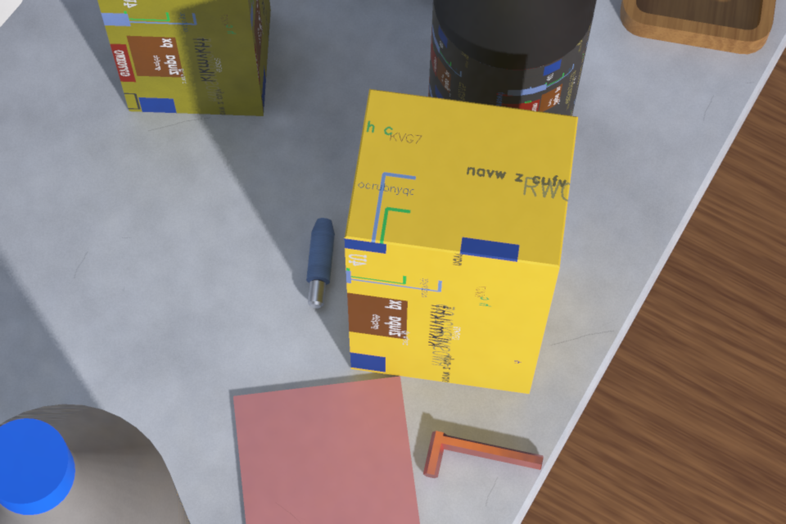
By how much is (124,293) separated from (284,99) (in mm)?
139

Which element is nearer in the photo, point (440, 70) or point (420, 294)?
point (420, 294)

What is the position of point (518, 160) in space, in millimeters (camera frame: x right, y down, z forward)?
(55, -44, 833)

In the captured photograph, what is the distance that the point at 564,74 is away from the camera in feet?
2.983

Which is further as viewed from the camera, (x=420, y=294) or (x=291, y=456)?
(x=291, y=456)

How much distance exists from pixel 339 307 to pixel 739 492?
939 millimetres

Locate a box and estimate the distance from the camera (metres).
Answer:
(455,238), 0.820 metres

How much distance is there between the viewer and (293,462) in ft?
3.181

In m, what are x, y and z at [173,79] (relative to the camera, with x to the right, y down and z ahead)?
(-0.115, -0.095, 1.003)

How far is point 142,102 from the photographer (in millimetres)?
1031

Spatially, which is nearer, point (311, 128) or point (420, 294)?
point (420, 294)

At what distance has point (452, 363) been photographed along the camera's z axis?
0.956 m

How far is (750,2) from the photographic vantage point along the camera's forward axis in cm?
106.5

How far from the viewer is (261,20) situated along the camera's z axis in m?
1.004

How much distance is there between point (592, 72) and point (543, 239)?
255 millimetres

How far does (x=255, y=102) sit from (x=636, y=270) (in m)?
0.222

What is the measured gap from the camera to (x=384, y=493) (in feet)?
3.163

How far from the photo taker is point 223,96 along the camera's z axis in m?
1.019
